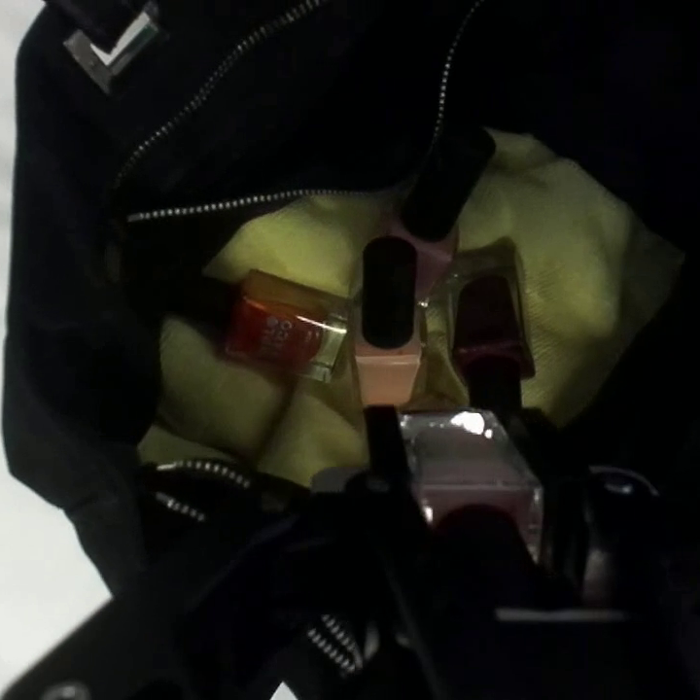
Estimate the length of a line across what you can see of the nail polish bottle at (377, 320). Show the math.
Actual size ≈ 2.3 cm
Opposite edges: (353, 320), (421, 320)
Apparent size = 421 - 353 = 68 px
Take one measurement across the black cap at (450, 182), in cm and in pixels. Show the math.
Actual size ≈ 1.8 cm
Opposite edges: (423, 168), (470, 194)
Apparent size = √((470 - 423)² + (194 - 168)²) = 54 px
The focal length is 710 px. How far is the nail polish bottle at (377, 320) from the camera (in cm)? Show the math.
Distance from the camera = focal length × actual size / apparent size = 710 × 2.3 / 68 = 24.0 cm
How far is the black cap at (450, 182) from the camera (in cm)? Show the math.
Distance from the camera = focal length × actual size / apparent size = 710 × 1.8 / 54 = 23.7 cm
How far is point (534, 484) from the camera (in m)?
0.140
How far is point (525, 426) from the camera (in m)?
0.158
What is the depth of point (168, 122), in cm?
20.2
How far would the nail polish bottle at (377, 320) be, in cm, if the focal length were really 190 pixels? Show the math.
Distance from the camera = focal length × actual size / apparent size = 190 × 2.3 / 68 = 6.4 cm
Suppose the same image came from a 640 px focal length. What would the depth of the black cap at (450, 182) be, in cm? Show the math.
Distance from the camera = focal length × actual size / apparent size = 640 × 1.8 / 54 = 21.3 cm
